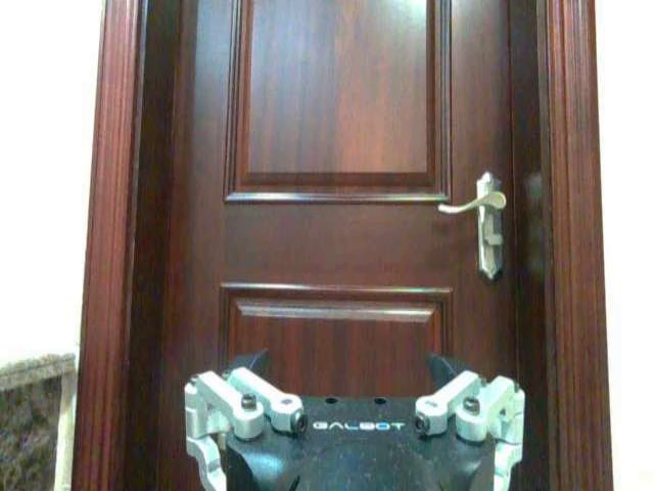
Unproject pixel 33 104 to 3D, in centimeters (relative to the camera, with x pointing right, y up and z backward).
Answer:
(-54.8, 19.7, -60.2)

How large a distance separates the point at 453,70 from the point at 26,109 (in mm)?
798

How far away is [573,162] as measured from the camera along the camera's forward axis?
50.0 cm

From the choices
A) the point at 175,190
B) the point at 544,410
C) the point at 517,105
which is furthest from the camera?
the point at 175,190

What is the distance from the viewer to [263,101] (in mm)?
661

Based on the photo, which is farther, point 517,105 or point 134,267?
point 517,105

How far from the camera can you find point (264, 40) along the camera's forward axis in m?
0.672

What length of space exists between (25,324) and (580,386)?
0.885m

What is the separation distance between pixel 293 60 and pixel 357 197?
0.809 ft

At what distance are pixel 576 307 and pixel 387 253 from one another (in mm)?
296

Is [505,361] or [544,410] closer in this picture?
[544,410]

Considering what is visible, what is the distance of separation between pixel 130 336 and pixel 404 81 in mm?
601

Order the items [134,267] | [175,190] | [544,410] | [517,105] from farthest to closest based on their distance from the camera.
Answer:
[175,190] → [517,105] → [134,267] → [544,410]

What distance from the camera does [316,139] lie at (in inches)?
25.47

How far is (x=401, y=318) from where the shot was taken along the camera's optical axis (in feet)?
2.002

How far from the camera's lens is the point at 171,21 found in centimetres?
64.4

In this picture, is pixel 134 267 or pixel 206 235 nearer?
pixel 134 267

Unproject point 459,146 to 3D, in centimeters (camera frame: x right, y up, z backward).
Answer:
(24.0, 14.4, -62.4)

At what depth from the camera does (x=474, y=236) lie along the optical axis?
610 mm

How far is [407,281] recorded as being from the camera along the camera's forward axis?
61.3 cm

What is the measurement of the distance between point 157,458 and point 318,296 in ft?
1.239

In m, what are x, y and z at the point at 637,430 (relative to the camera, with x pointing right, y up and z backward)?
(0.444, -0.198, -0.481)

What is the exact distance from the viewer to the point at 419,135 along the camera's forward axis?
0.632 m
